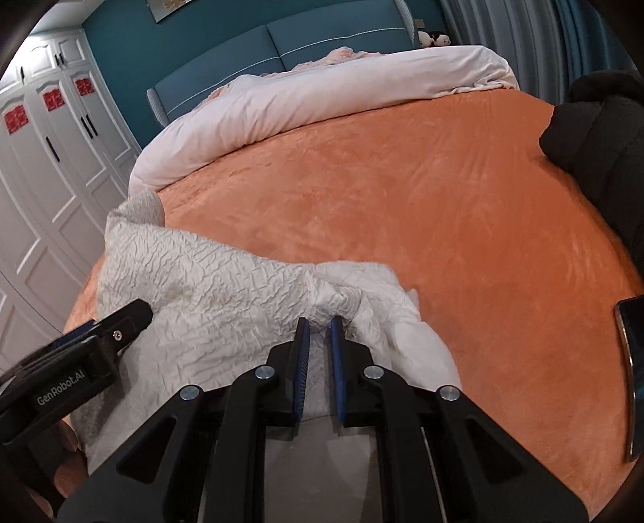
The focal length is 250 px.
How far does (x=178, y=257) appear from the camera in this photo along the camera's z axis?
131 millimetres

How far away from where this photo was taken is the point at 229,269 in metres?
0.13

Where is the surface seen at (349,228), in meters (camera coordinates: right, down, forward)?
(0.035, -0.041, 0.302)

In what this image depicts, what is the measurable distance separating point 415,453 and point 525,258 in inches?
9.26

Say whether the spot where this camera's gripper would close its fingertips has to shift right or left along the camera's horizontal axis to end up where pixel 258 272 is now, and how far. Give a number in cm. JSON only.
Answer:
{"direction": "left", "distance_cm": 3.5}

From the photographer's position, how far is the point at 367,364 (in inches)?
3.45

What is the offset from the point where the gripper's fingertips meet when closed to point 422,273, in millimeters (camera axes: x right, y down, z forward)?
(95, -26, 92)

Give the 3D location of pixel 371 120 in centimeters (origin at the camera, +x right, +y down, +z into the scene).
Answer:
(13.4, -37.6, 57.4)

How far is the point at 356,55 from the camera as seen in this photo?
1.02m

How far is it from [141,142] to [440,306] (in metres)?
2.40

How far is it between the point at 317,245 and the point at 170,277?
0.19m

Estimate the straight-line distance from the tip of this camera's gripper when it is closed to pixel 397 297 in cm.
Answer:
4.7

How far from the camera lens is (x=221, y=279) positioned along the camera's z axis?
0.13 m

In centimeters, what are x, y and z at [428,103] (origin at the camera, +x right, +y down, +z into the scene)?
(32.5, -48.0, 58.7)

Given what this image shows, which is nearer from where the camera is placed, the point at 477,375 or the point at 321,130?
the point at 477,375

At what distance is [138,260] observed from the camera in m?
0.13

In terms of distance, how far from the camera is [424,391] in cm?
7.1

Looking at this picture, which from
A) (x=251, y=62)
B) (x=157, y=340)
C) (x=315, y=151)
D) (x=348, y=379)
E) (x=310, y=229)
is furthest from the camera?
(x=251, y=62)

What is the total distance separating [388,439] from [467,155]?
1.419 feet

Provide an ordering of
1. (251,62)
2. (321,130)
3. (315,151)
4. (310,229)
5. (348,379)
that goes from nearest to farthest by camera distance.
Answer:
(348,379) → (310,229) → (315,151) → (321,130) → (251,62)

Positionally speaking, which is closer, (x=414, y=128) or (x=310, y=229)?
(x=310, y=229)

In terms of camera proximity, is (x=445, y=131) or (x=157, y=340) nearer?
(x=157, y=340)

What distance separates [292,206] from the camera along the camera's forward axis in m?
0.38

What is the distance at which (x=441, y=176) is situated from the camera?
31.9 cm

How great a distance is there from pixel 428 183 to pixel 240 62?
5.296 ft

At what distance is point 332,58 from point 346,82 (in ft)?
2.19

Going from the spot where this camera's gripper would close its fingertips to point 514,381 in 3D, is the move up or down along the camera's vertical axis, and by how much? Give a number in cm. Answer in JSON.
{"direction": "down", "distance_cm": 5.1}
